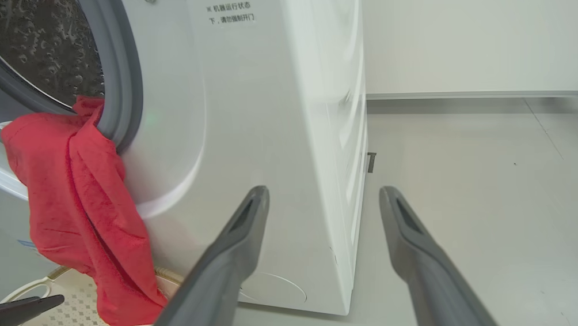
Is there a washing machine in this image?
Yes
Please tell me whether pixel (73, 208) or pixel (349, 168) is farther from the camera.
Pixel (349, 168)
